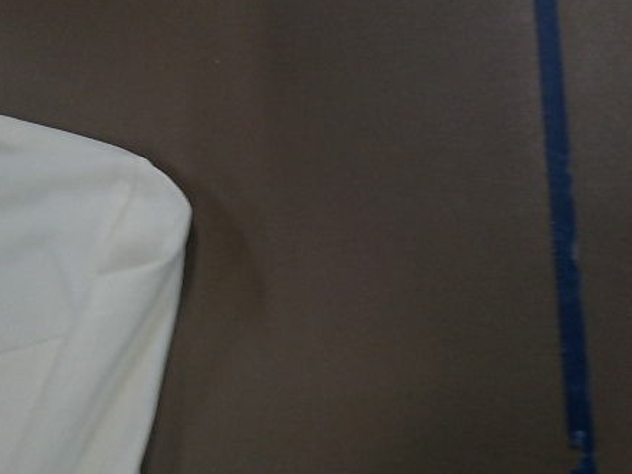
Is the spot at pixel column 606, row 473 out past 0.14 m from the camera?
yes
What's the depth to the spot at pixel column 295, row 157, in meters? Reply in plain English.
The distance from the camera to the spot at pixel column 295, row 157 comes out to 0.33 m.
distance from camera to the spot at pixel column 308, row 320, in meters? Reply in plain English.
In camera coordinates, the spot at pixel column 308, row 320 has a depth of 0.31 m.
Of the two, the spot at pixel column 105, row 394 and the spot at pixel column 559, row 356, which one is farther back? Reply in plain English.
Of the two, the spot at pixel column 105, row 394 and the spot at pixel column 559, row 356, the farther is the spot at pixel column 105, row 394.
how far away is the spot at pixel column 559, row 356 from the spot at pixel column 606, row 473
Report lengths in meters. Reply in plain English.
distance from the spot at pixel column 606, row 473 to the spot at pixel column 559, row 356 is roughly 0.05 m
Guess how far the spot at pixel column 159, row 355 is from the lens. Report lengths in meters. Reply in plain English.
The camera is separated from the spot at pixel column 159, row 355 by 0.32 m.
Is the separation between the spot at pixel column 516, row 345 and the camera under 0.4 m?
yes
